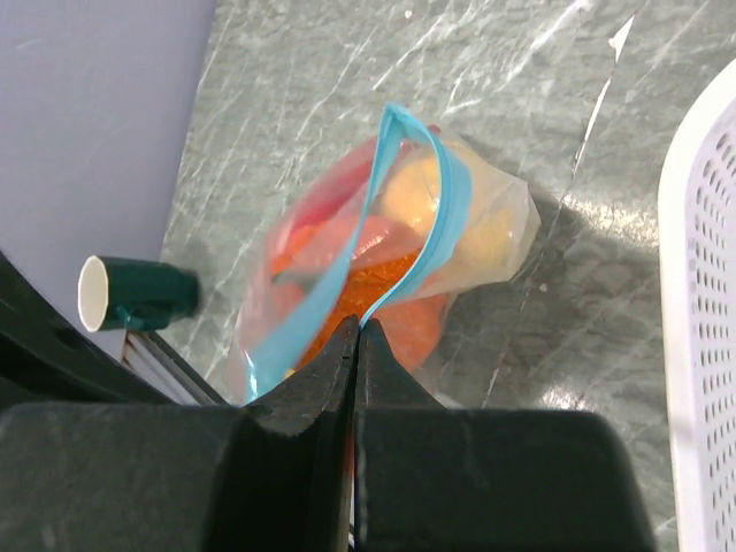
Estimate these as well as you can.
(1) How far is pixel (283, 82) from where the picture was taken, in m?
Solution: 0.479 meters
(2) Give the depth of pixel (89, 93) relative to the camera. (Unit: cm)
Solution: 53.6 centimeters
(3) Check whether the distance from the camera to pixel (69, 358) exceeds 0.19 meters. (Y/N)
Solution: N
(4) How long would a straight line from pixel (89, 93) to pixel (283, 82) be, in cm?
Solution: 25.3 centimeters
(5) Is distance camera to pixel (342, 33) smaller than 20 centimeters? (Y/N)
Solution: N
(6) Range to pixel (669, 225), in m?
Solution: 0.182 meters
